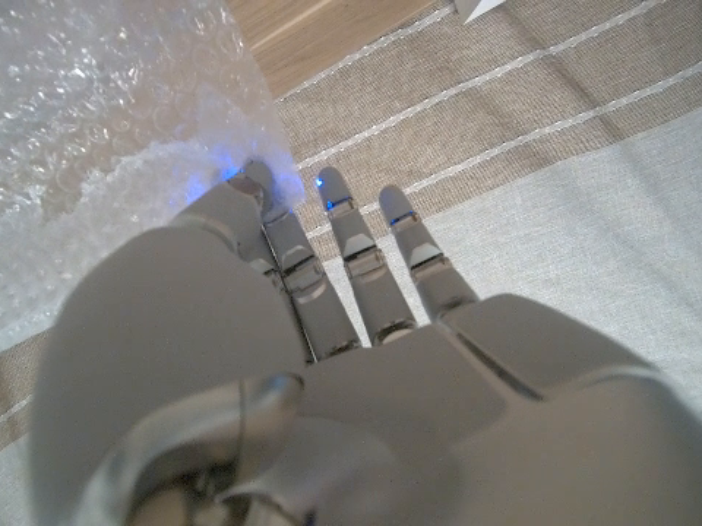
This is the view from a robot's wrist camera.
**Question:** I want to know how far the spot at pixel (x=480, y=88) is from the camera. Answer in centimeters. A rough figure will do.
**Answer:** In this image, the depth of the spot at pixel (x=480, y=88) is roughly 56 centimeters.

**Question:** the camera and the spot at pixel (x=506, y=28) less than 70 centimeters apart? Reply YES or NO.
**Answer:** YES

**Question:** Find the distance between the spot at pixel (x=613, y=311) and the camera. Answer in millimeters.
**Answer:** The z-distance from the camera to the spot at pixel (x=613, y=311) is 637 millimeters.

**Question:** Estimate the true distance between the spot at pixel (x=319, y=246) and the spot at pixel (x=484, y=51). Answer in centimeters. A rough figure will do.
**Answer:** The vector from the spot at pixel (x=319, y=246) to the spot at pixel (x=484, y=51) has a length of 38 centimeters.

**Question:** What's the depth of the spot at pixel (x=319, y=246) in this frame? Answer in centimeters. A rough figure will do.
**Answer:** In camera coordinates, the spot at pixel (x=319, y=246) has a depth of 58 centimeters.

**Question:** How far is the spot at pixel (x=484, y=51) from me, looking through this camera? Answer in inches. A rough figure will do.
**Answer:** Seen from the camera, the spot at pixel (x=484, y=51) lies at a depth of 22 inches.

